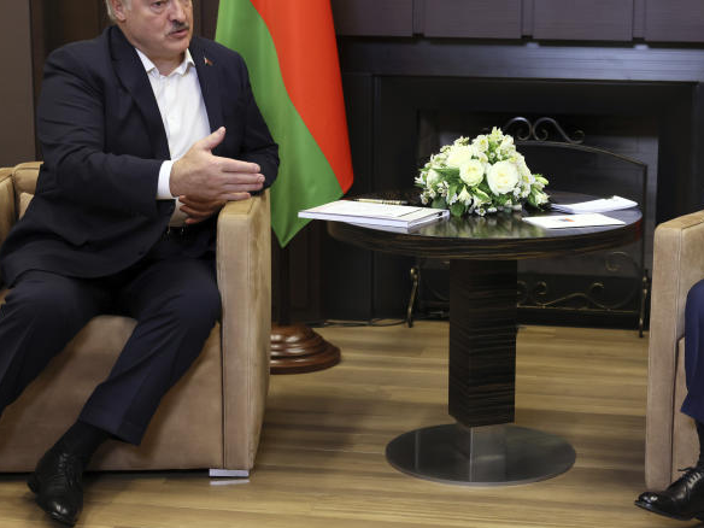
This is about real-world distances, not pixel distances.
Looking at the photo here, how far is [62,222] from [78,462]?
619 millimetres

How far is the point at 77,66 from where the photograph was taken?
3.01 meters

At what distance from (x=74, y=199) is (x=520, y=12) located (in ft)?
6.31

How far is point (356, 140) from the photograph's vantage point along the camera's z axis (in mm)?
4421

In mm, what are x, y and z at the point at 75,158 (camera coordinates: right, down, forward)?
(-666, -255, 2876)

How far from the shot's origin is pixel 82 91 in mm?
2996

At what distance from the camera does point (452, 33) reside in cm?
423

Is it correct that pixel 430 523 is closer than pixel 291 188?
Yes

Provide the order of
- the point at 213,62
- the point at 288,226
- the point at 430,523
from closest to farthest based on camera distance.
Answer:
the point at 430,523 → the point at 213,62 → the point at 288,226

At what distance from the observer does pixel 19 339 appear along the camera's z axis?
2718 mm

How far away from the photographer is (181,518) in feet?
8.94

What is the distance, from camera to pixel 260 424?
3117mm

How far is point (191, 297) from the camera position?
9.12ft

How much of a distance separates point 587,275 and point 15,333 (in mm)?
2465

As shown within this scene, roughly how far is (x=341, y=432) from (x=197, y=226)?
72 cm

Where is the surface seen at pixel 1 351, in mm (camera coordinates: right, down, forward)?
(-795, 199, 2727)

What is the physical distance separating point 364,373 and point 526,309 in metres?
0.95

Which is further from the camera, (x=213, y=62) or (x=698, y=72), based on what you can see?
(x=698, y=72)

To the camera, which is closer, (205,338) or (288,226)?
(205,338)

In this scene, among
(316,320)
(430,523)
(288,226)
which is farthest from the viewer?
(316,320)

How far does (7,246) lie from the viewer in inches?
118

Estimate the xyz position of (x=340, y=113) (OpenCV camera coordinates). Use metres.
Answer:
(-0.04, -0.50, 3.92)

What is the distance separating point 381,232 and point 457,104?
1767 millimetres
